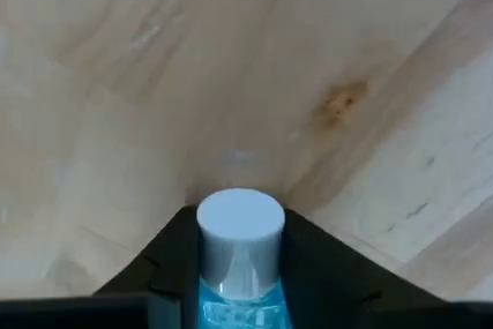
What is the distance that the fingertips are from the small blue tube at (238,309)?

24 mm

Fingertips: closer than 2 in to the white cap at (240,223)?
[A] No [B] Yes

B

